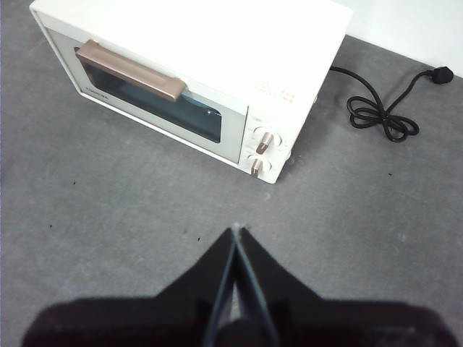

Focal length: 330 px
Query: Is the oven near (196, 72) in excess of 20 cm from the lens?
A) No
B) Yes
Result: B
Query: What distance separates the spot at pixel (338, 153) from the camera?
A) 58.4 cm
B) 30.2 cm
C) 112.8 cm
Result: A
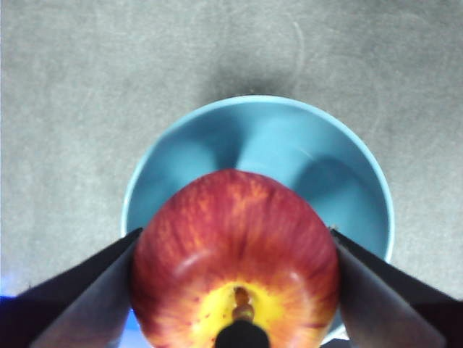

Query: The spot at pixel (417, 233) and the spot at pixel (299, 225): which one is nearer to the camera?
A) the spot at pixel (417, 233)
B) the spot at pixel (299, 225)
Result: B
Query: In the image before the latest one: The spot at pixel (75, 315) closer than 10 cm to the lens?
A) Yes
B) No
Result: A
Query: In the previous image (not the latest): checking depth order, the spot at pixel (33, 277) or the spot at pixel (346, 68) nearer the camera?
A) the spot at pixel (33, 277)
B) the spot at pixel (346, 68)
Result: A
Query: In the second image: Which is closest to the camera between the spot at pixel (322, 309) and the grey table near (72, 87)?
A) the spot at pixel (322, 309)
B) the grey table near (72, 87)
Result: A
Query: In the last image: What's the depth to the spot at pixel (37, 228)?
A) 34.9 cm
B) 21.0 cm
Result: B
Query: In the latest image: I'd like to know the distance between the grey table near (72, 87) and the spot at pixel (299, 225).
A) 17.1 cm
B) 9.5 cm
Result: A
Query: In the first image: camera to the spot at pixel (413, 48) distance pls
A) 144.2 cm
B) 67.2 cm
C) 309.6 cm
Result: B
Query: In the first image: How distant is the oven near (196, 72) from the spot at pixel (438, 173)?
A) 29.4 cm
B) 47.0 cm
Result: B
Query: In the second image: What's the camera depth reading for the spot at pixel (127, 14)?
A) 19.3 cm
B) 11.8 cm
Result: A
